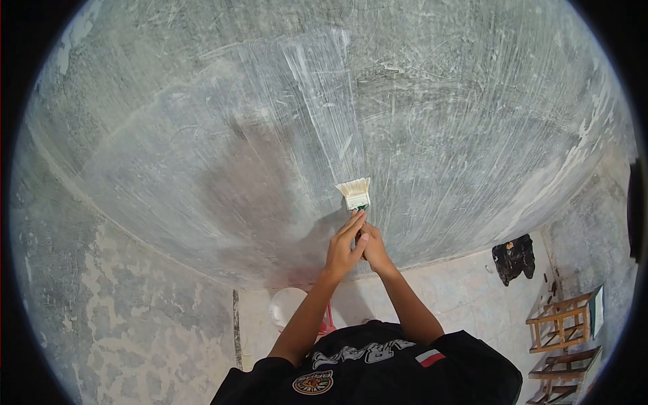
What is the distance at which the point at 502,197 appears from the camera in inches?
26.33

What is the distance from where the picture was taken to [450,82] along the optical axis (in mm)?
283

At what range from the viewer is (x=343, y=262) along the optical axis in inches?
19.02

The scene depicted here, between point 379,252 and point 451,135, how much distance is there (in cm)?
32.7

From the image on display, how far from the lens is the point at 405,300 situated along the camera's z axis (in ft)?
1.429

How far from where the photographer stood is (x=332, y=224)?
0.700 meters

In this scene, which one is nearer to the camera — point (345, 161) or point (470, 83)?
point (470, 83)

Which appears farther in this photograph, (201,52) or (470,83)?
(470,83)

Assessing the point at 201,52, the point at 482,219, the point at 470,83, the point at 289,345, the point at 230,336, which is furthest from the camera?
the point at 230,336

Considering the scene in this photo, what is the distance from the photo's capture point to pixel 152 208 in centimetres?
50.2

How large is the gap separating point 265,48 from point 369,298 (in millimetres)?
1502

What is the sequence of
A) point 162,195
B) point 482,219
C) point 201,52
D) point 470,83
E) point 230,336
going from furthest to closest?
1. point 230,336
2. point 482,219
3. point 162,195
4. point 470,83
5. point 201,52

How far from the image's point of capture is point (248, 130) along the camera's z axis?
0.352 meters

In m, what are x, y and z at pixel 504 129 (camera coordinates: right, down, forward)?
(0.463, -0.211, 0.364)

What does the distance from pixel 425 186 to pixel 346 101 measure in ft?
1.207

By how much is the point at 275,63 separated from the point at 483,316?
73.96 inches

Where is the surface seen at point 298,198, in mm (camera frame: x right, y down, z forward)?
(-79, -31, 555)

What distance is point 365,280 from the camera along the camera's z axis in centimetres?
142.8

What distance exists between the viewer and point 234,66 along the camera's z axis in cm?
23.8

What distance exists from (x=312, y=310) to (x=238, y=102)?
1.534 ft

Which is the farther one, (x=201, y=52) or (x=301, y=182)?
(x=301, y=182)

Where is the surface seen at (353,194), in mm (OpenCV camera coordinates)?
(68, -42, 544)

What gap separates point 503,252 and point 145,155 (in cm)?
228.7
